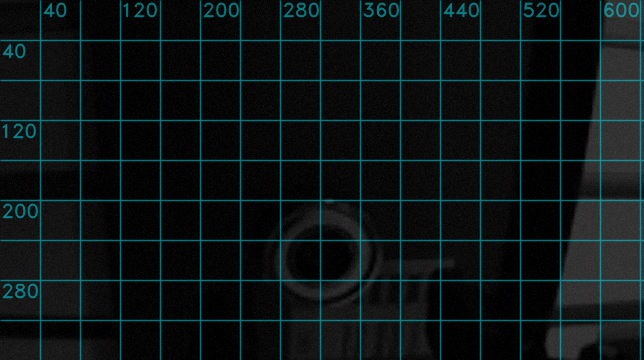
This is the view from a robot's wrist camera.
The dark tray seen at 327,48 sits 18.1 cm from the camera.
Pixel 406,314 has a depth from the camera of 21.3 cm.
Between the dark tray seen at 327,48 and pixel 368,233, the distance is 5.2 cm.
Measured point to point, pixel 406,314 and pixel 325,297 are 3.2 cm apart.
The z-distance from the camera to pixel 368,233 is 19.1 cm.
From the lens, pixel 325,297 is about 19.5 cm away.
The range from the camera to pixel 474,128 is 19.4 cm.
